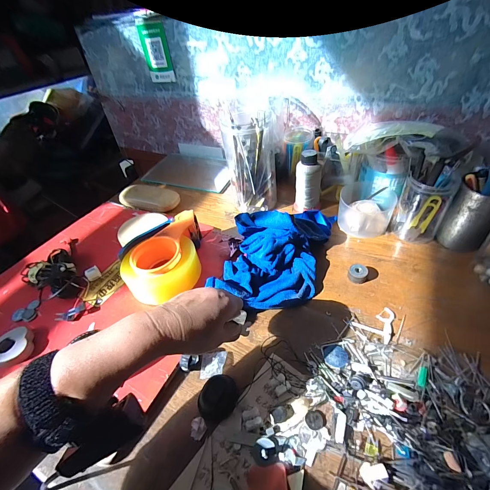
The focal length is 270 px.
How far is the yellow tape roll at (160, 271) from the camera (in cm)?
44.7
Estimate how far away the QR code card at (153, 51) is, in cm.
67.9
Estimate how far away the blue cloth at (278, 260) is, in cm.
46.8
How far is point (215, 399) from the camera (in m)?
0.322
